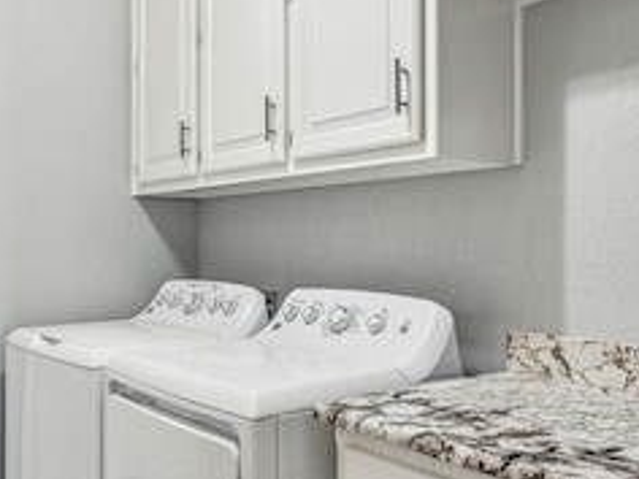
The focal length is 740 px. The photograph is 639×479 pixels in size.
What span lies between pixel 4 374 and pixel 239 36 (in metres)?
1.38

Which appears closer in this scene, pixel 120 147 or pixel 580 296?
pixel 580 296

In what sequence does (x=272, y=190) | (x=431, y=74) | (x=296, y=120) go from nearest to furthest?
(x=431, y=74), (x=296, y=120), (x=272, y=190)

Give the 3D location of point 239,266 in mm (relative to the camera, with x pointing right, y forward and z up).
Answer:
(-307, 2696, -100)

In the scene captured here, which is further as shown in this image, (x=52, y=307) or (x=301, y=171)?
(x=52, y=307)

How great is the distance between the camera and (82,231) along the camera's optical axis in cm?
264

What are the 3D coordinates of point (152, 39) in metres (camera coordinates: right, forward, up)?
(-0.59, 2.54, 0.69)

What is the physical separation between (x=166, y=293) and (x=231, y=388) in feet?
4.24

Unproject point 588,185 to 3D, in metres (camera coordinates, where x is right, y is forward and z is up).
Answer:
(0.57, 1.68, 0.12)

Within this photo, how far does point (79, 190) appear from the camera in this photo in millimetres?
2629

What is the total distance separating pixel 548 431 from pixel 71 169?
6.39 ft

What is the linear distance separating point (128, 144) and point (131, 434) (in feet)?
4.47

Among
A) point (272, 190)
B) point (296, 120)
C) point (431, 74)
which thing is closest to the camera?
point (431, 74)

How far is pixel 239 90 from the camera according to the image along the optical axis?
2104 millimetres

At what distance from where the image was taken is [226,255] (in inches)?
109

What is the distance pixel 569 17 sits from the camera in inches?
67.8

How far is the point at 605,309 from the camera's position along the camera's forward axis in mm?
1644

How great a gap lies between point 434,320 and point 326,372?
1.01 ft

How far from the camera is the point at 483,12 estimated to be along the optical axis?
1700mm

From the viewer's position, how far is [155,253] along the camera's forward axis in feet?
9.29

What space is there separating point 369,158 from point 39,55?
145 centimetres

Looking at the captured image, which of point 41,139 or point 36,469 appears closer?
point 36,469

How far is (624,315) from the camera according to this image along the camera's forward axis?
1.61m
